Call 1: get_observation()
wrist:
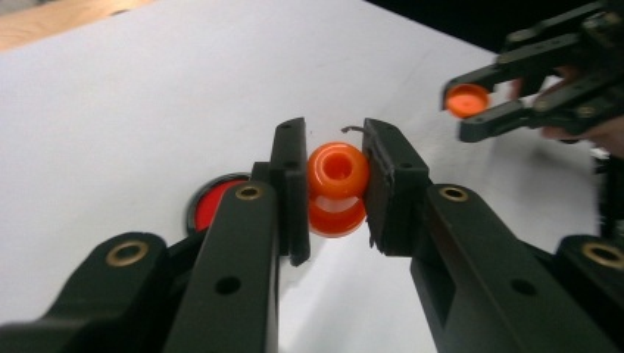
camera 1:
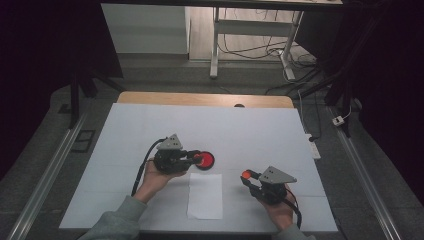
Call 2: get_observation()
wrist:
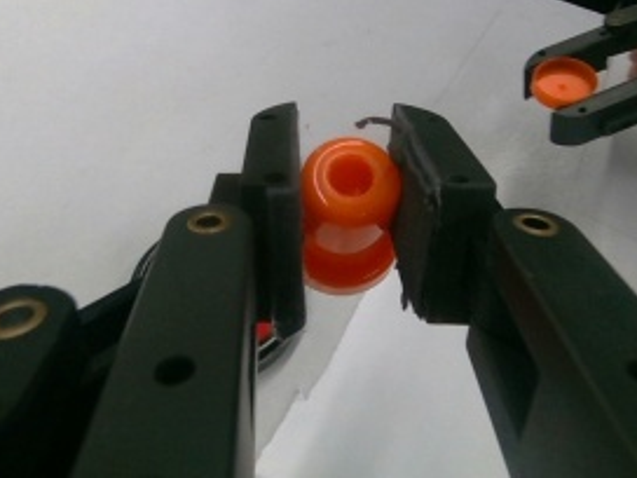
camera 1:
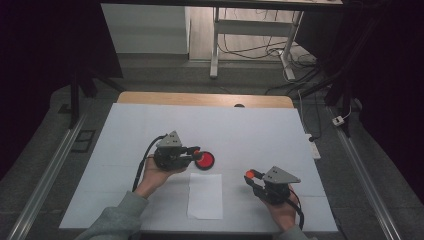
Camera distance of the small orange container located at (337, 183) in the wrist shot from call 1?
0.099 metres.
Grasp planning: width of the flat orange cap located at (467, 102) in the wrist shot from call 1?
0.029 metres.
